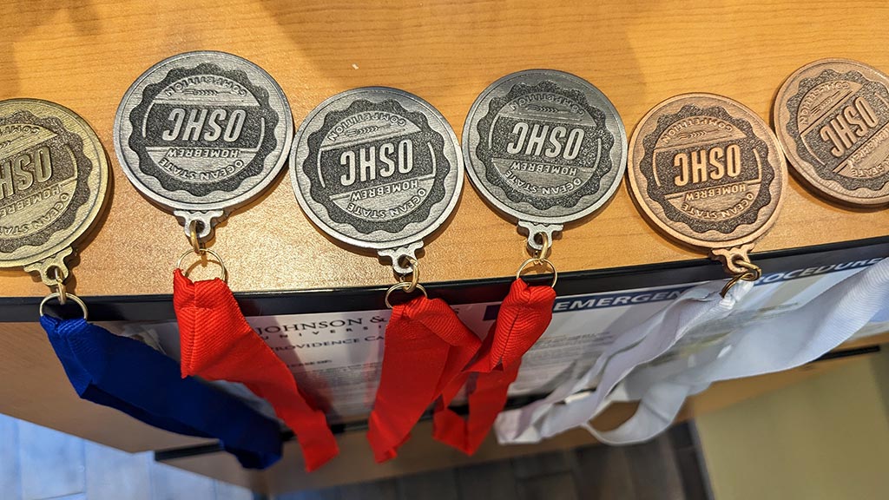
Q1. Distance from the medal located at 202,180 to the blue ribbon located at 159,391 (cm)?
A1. approximately 11.3cm

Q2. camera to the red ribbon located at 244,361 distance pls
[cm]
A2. approximately 29.6cm

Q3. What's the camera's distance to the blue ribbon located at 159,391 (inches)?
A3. approximately 12.7in

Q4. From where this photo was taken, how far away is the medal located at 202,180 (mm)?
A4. approximately 270mm

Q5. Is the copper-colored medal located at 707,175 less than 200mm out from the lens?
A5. no

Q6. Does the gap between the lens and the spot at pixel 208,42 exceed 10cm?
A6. yes

